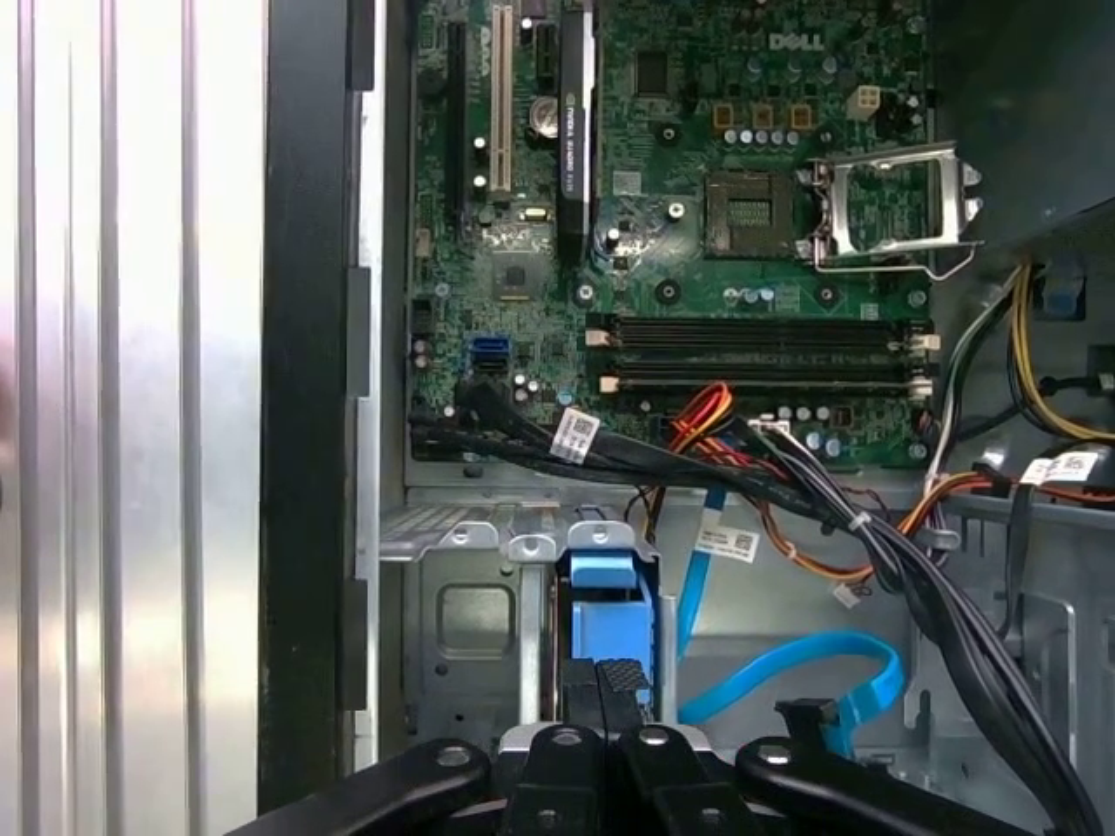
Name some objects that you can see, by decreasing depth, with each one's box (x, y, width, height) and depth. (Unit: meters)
- green motherboard: [409, 0, 523, 469]; 0.324 m
- metal CPU socket bracket: [798, 143, 185, 137]; 0.319 m
- black cable bundle: [413, 383, 690, 453]; 0.218 m

